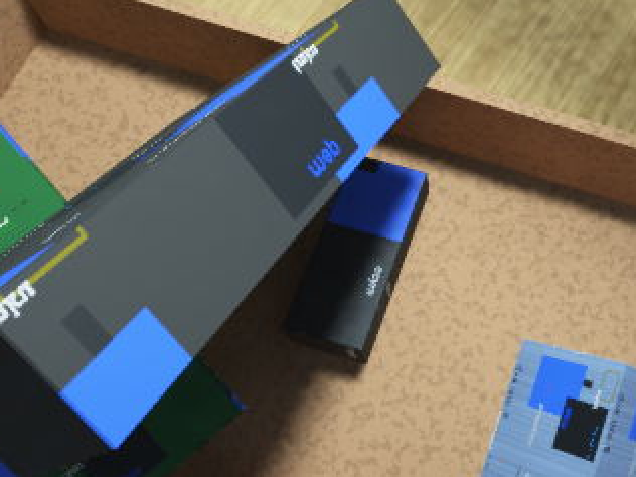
Operator: Can you measure the box at x=101, y=290 to the surface at x=512, y=329?
A) 0.467 metres
B) 0.315 metres
Robot: B)
Operator: Can you measure the surface at x=69, y=139 to the surface at x=457, y=214?
A) 0.273 metres
B) 0.104 metres
C) 0.442 metres
D) 0.168 metres
Robot: A)
Operator: Can you measure the surface at x=562, y=250 to the surface at x=182, y=51?
A) 0.295 metres
B) 0.152 metres
Robot: A)
Operator: Can you measure the surface at x=294, y=403 to the surface at x=610, y=244?
A) 0.509 metres
B) 0.766 metres
C) 0.225 metres
D) 0.338 metres
Robot: C)
Operator: With the box at x=101, y=290 as zero, what's the depth of the surface at x=457, y=214?
A) 0.286 metres
B) 0.186 metres
Robot: A)
